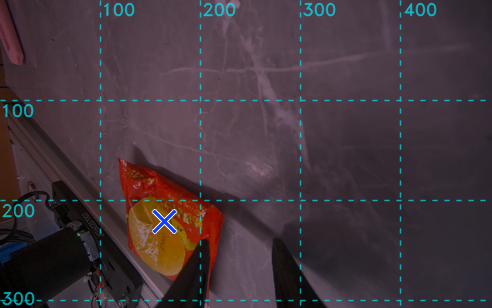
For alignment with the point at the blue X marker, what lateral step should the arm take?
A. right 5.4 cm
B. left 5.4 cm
B
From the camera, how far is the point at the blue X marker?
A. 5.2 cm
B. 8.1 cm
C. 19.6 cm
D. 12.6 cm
D
